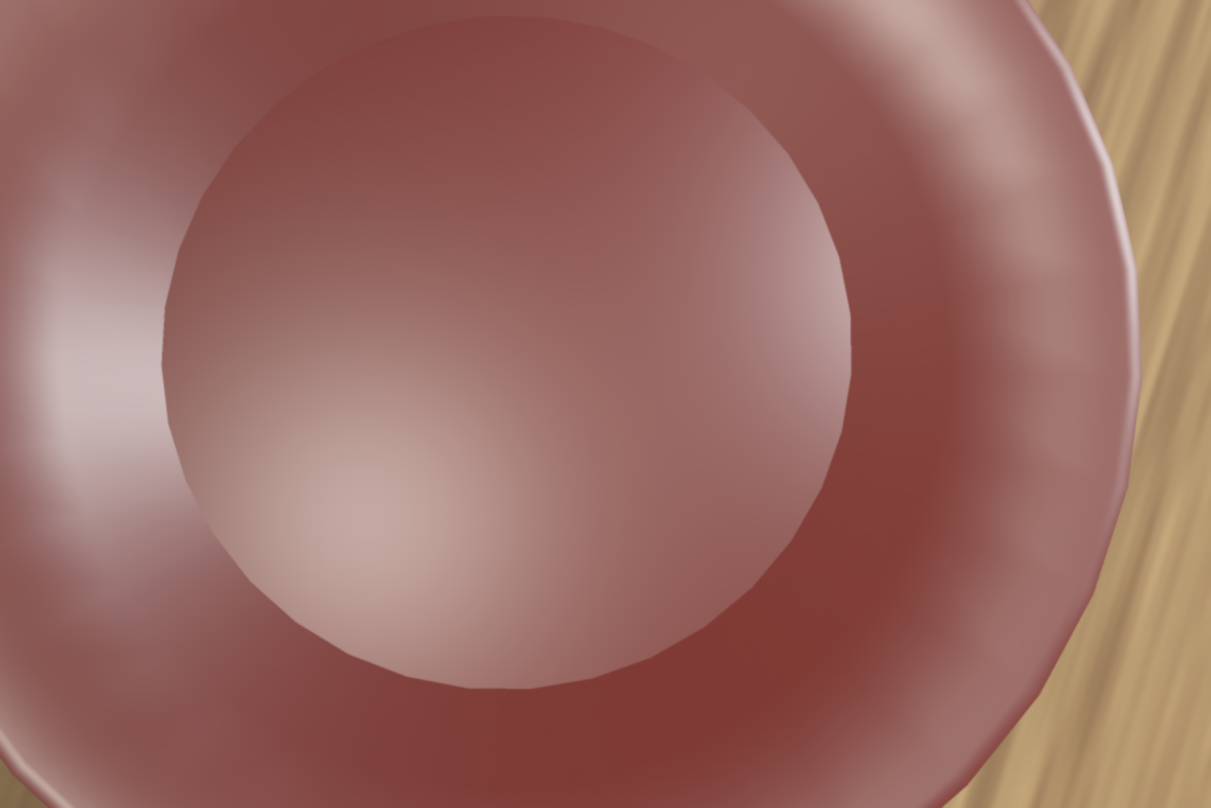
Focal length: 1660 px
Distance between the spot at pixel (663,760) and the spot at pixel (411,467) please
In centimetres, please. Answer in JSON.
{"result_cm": 6.9}
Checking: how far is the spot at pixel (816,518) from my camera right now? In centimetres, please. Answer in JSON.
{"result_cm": 29.7}
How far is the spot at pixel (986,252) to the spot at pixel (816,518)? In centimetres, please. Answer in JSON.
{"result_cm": 5.6}
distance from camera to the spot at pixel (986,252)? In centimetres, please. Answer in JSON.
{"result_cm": 29.6}
